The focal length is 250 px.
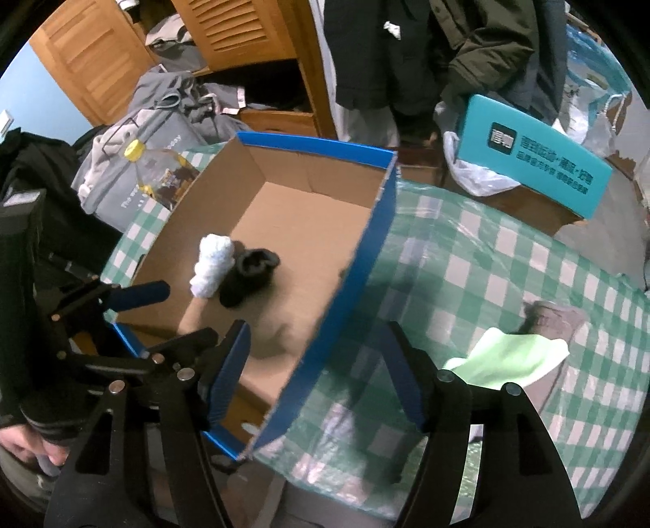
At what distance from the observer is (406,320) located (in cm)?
25.4

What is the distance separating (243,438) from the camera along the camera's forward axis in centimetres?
17.3

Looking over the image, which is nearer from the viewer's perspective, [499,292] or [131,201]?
[499,292]

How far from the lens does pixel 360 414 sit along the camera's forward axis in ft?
0.735

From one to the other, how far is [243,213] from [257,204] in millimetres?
27

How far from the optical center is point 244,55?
0.550m

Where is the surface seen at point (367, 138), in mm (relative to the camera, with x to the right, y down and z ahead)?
(162, -386, 699)

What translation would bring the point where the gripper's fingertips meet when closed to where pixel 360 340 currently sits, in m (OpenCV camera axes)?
(0.048, 0.048, 0.132)

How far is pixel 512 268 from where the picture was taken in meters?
0.250

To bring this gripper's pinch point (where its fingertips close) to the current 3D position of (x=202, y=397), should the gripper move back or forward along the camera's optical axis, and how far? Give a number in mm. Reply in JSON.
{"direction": "back", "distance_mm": 61}

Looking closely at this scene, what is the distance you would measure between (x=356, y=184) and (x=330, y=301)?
0.578ft

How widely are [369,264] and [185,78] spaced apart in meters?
0.887

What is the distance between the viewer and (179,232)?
29.0 centimetres

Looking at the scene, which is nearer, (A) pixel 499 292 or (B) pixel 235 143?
(A) pixel 499 292

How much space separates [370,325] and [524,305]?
0.209m

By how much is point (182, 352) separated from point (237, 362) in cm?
5.5

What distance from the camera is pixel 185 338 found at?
0.131m

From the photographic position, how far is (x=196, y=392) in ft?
0.228

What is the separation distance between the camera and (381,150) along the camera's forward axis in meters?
0.224

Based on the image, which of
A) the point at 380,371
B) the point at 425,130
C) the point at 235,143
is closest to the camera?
the point at 380,371

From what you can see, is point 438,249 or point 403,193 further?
point 403,193

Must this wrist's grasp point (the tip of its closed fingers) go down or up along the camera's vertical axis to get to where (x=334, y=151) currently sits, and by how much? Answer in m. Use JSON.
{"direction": "up", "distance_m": 0.160}

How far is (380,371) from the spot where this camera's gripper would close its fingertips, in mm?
149

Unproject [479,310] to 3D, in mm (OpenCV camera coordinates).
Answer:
(195, 57, 246)

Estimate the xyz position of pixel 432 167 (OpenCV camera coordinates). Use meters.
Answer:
(0.320, -0.258, 0.591)

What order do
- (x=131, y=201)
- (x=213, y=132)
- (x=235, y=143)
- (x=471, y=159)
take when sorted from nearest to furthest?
1. (x=235, y=143)
2. (x=471, y=159)
3. (x=131, y=201)
4. (x=213, y=132)

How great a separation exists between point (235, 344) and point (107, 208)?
593mm
